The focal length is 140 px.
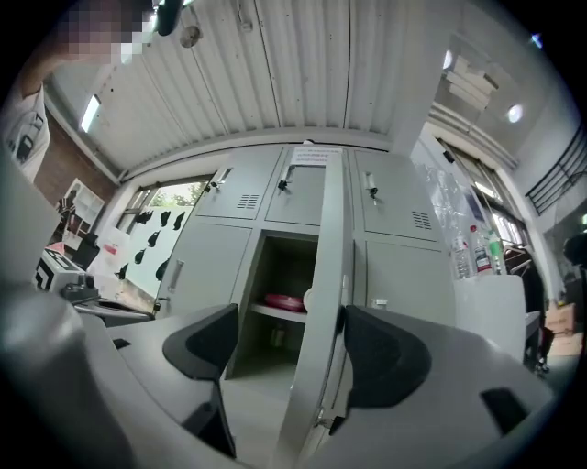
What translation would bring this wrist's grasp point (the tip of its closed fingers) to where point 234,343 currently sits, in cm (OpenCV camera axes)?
(-3.0, 1.7, -3.2)

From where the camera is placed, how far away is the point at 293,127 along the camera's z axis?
52.75 inches

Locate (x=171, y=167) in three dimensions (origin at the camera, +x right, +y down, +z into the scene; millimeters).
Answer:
(-1894, -1105, 1648)

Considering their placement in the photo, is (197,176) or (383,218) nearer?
(383,218)

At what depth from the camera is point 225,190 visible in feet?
1.622

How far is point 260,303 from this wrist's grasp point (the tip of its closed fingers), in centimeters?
33.7

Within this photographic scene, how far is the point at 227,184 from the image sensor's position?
510 mm

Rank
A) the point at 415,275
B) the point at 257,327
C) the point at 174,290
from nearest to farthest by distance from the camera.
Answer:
1. the point at 415,275
2. the point at 174,290
3. the point at 257,327

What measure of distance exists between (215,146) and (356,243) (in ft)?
6.403

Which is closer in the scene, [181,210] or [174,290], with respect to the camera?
[174,290]

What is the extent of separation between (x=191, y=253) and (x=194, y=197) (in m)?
1.697

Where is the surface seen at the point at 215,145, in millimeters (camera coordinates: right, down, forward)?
(-953, -1160, 1435)

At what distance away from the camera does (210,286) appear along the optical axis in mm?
332

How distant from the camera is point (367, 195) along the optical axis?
0.406m

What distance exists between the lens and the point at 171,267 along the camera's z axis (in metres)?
0.371

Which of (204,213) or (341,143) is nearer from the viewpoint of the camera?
(204,213)

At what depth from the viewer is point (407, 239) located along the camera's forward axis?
0.323 metres

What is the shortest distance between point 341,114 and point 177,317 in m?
1.807

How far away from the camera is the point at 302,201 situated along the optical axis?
422mm

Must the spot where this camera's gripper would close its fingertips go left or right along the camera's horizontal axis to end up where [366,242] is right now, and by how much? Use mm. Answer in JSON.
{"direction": "right", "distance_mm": 207}

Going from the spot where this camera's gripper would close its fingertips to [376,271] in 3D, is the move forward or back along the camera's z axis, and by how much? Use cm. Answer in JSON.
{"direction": "forward", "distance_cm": 19.4}

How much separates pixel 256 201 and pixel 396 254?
448 mm

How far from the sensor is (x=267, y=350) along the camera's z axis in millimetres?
495

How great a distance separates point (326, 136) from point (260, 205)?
1.317 metres

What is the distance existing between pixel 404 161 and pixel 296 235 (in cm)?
61.2

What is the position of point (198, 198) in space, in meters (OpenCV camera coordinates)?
(-1.232, -0.515, 1.623)

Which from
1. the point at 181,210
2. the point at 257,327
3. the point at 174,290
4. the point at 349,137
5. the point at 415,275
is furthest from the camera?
the point at 181,210
